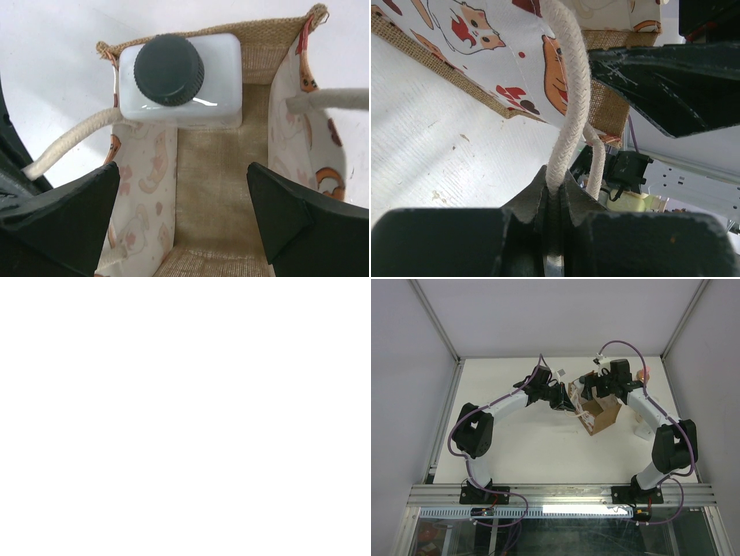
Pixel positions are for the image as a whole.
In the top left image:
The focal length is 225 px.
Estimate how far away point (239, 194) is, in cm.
27.5
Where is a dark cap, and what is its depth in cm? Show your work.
Location: (176, 77)
Edge pixels: (148, 42), (189, 100)
Size in the image = √((189 - 148)² + (100 - 42)²) = 71 px
Real size ≈ 3.6 cm
Depth = focal length × real size / size in the image = 225 × 3.6 / 71 = 11.4 cm
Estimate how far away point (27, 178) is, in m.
0.15
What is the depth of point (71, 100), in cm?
34.2
